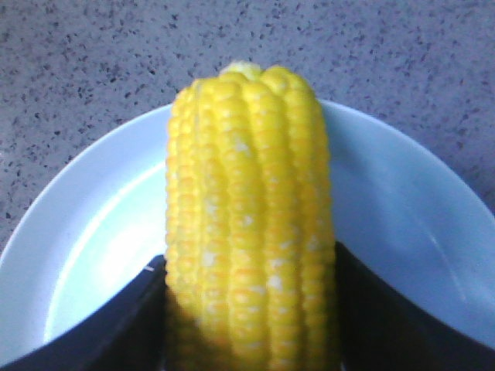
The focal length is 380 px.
In its own frame, the gripper should go toward the corn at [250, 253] by 0 cm to the left and 2 cm up.
In this image, the plate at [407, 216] sits on the gripper's right.
